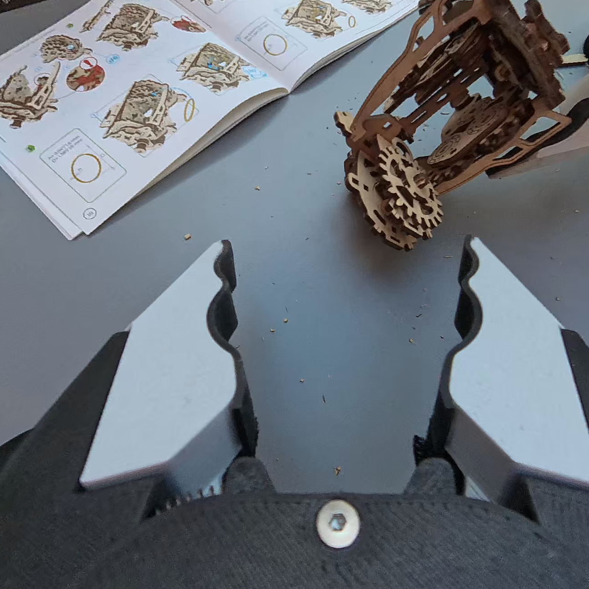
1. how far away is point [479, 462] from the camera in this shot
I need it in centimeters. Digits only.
6
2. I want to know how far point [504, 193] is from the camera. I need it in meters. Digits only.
0.20
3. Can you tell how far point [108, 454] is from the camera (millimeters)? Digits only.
70
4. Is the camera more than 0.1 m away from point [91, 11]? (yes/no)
yes
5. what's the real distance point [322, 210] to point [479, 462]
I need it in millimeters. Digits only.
162
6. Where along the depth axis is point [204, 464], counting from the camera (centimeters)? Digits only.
7
